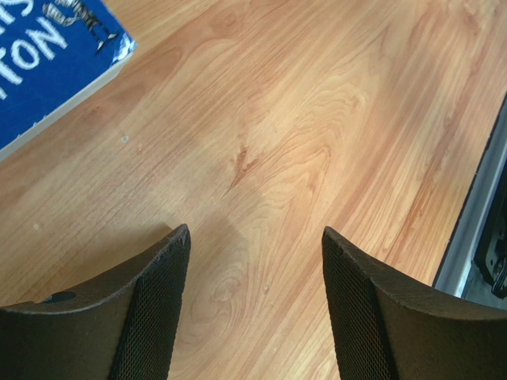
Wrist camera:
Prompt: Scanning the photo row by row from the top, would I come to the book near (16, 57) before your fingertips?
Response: yes

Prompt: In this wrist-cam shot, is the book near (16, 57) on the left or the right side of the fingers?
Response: left

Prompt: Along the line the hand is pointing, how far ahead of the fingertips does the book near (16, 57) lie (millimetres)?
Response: approx. 13 mm

